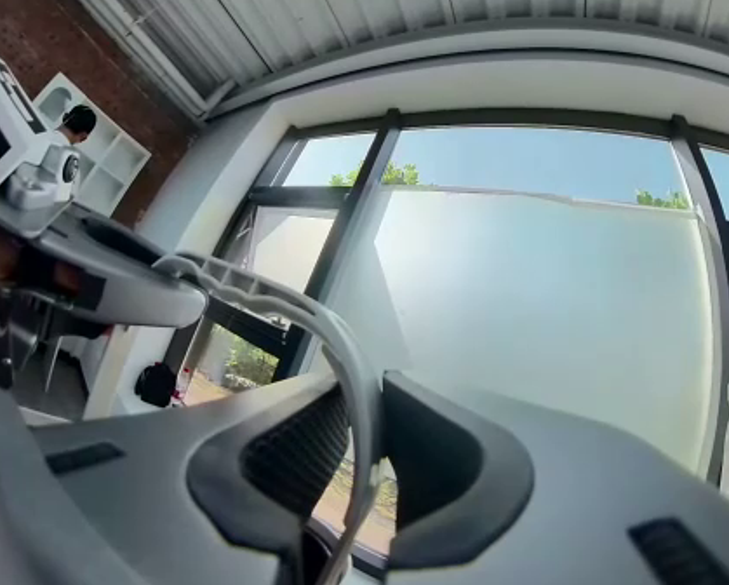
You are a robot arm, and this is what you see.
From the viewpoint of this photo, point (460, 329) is 95.6 cm away.
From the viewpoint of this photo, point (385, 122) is 137.4 cm away.
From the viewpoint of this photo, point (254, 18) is 116.1 cm away.
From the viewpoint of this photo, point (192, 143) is 208.9 cm away.
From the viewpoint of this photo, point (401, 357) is 101.4 cm away.
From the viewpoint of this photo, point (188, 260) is 13.3 cm away.
